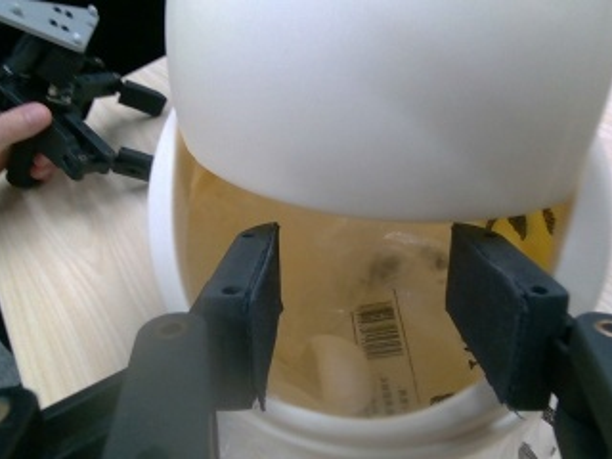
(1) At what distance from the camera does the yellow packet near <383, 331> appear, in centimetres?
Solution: 24.1cm
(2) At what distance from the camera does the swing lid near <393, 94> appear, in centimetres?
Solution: 6.1cm
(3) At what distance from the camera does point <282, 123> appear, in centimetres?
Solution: 8.4cm
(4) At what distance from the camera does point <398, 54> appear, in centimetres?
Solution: 5.9cm
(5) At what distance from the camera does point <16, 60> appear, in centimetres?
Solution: 30.0cm
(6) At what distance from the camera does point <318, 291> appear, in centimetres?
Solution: 24.8cm
